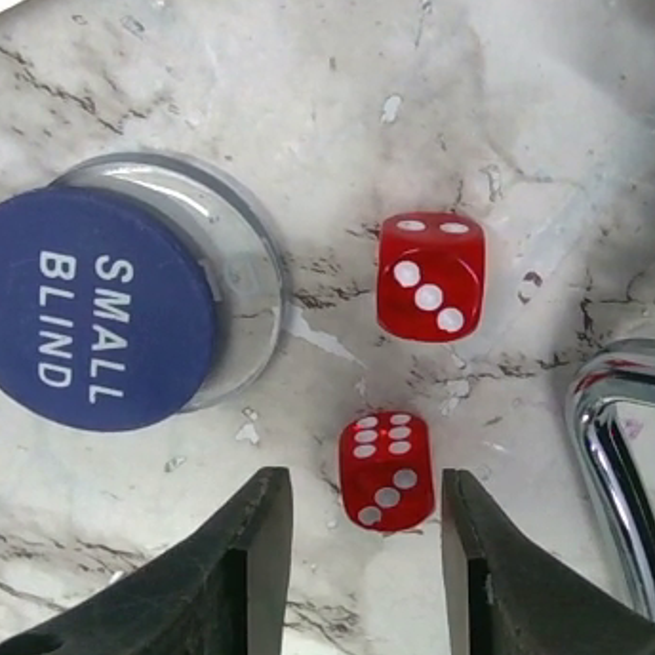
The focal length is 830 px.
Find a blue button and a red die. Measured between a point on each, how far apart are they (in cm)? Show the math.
Blue button: pixel (82, 299), depth ≈ 14.5 cm
Red die: pixel (431, 242), depth ≈ 13.3 cm
Difference across the image ≈ 6.1 cm
Depth difference = 14.5 - 13.3 = 1.2 cm
Straight-line distance = √(difference across the image² + depth difference²) = √(6.1² + 1.2²) = 6.2 cm
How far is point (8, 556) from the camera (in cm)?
19.0
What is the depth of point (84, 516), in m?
0.18
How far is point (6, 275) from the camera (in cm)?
14.4
